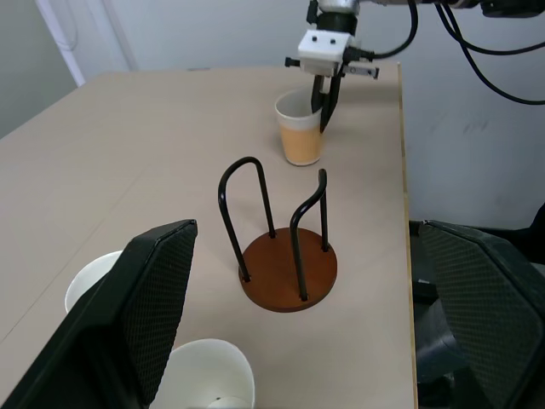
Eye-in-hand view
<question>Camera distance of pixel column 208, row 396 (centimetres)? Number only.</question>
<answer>25.6</answer>
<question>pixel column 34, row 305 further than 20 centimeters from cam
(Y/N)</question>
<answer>Y</answer>
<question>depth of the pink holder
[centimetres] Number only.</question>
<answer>not in view</answer>
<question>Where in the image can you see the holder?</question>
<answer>column 284, row 268</answer>
